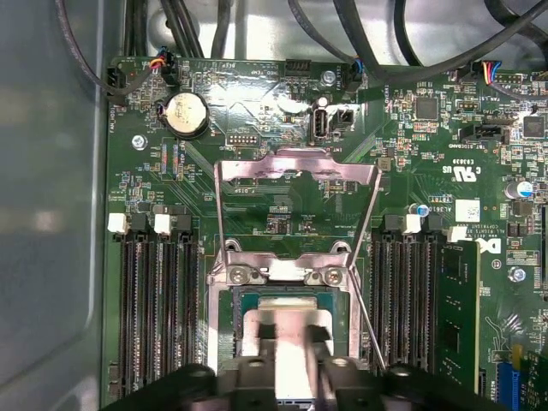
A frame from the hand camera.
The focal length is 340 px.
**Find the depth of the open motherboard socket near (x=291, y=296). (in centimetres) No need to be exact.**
17 centimetres.

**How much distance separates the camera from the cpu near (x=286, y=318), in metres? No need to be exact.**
0.15 metres.

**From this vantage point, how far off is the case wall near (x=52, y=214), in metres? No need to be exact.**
0.13 metres.

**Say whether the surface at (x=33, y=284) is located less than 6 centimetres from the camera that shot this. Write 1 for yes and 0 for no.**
0

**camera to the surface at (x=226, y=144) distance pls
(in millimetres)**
173 millimetres.

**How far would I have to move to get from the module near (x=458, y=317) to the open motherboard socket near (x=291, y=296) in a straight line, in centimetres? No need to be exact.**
8 centimetres.

